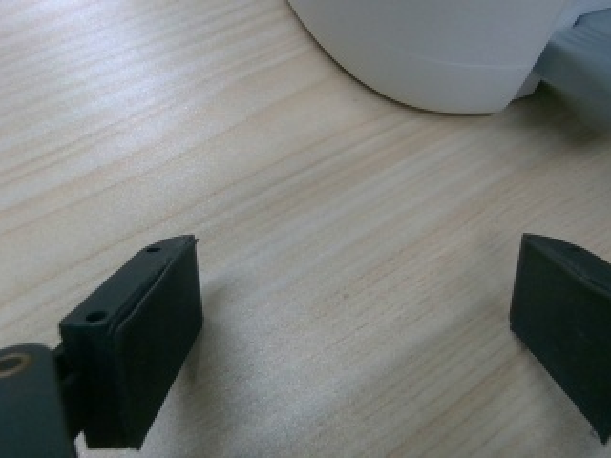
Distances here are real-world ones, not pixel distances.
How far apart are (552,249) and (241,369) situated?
0.245ft

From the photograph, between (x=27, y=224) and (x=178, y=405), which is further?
(x=27, y=224)

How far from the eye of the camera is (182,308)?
82 mm

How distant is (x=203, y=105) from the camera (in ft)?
0.47

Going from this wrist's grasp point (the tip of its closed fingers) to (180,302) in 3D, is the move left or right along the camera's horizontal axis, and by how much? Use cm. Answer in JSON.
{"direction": "left", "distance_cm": 3.9}

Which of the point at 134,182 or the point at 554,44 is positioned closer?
the point at 554,44

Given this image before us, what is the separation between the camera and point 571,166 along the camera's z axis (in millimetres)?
129

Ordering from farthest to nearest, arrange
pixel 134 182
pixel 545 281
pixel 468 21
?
pixel 134 182 → pixel 468 21 → pixel 545 281

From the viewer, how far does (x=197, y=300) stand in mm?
94

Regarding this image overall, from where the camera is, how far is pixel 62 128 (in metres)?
0.14

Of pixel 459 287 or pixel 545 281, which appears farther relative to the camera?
pixel 459 287

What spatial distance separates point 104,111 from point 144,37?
40 mm

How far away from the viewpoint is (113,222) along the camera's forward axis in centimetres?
12.2

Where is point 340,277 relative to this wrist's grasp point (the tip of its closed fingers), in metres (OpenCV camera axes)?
(-0.005, 0.006, 0.000)

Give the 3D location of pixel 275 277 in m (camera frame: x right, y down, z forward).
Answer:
(-0.008, 0.013, 0.113)

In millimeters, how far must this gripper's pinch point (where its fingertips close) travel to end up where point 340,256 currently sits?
6

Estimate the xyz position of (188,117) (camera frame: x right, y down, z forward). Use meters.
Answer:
(-0.039, -0.038, 0.142)

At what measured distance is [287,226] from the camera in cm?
12.1

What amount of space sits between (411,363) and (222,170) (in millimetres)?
79

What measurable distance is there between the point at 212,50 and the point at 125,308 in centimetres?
12.3

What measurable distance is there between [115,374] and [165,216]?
67 mm

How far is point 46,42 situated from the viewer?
0.529 feet

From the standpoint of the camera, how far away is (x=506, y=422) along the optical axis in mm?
94

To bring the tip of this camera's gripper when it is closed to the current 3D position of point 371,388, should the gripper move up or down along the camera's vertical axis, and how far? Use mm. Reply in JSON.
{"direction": "down", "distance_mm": 31}

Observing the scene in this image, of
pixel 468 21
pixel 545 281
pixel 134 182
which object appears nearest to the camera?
pixel 545 281

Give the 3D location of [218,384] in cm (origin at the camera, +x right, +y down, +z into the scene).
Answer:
(-2.1, 3.7, 10.0)

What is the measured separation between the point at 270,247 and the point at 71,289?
0.05 metres
